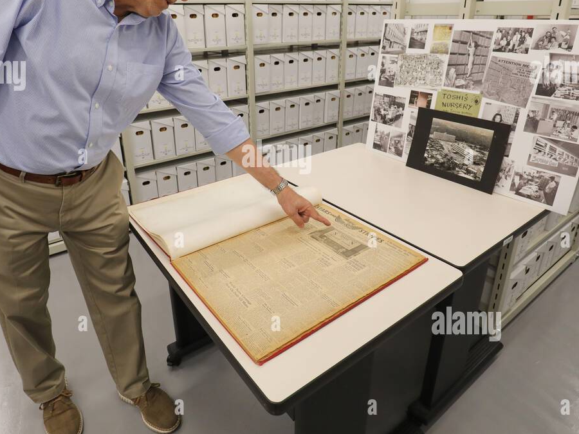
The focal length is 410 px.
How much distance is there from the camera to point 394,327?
82cm

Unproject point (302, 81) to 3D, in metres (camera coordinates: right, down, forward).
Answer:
(0.10, -1.07, 3.15)

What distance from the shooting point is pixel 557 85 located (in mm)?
1206

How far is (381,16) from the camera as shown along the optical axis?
3537 mm

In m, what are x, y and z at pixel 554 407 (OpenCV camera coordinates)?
(0.97, 0.69, 1.59)

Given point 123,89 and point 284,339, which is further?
point 123,89

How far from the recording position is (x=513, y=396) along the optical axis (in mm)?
1632

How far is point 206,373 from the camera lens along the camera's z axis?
1.71 m

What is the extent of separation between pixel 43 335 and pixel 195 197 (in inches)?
25.9

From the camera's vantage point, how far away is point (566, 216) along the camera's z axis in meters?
2.19

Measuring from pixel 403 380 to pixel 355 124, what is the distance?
275cm

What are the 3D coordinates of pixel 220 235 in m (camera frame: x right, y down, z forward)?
(-0.18, 0.05, 1.07)

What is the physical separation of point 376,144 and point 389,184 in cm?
34

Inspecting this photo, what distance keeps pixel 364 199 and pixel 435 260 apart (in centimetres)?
37

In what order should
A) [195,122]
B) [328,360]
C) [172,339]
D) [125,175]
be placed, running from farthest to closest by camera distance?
[125,175]
[172,339]
[195,122]
[328,360]

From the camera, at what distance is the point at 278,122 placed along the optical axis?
313 cm

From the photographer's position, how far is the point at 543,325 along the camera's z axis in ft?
6.49

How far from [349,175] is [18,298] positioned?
3.67 ft

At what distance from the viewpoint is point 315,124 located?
3.39 metres

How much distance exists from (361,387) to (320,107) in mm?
2622

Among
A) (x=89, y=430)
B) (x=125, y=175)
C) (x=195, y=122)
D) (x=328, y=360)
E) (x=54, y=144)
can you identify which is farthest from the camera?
(x=125, y=175)

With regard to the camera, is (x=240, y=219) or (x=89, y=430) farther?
(x=89, y=430)
